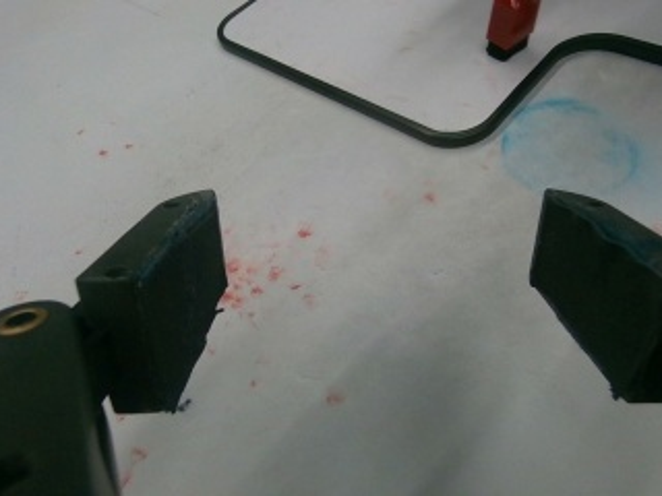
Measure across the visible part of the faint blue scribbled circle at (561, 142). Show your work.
Real size ≈ 4.4 cm
Edges: (501, 139), (633, 147)
Apparent size = sqrt((633 - 501)^2 + (147 - 139)^2) = 132 px
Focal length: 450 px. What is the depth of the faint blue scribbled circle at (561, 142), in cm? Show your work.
Distance from the camera = focal length * real size / apparent size = 450 * 4.4 / 132 = 15.0 cm
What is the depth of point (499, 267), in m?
0.138
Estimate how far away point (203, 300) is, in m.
0.098
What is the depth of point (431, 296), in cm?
13.7
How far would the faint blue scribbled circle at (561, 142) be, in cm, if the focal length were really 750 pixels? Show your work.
Distance from the camera = focal length * real size / apparent size = 750 * 4.4 / 132 = 25.0 cm
